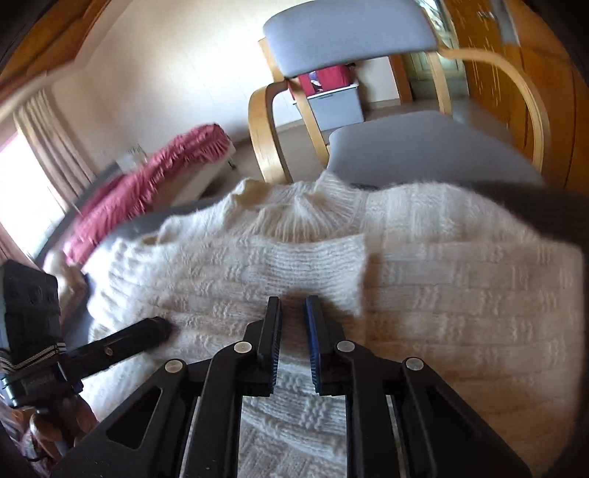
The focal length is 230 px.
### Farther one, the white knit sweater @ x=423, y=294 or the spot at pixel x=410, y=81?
the spot at pixel x=410, y=81

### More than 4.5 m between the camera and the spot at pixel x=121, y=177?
no

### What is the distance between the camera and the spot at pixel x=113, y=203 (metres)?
1.063 m

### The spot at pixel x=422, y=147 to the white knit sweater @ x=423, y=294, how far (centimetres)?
38.1 cm

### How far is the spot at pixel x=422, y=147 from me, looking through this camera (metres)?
0.349 m

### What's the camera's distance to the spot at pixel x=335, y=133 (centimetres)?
54.4 cm

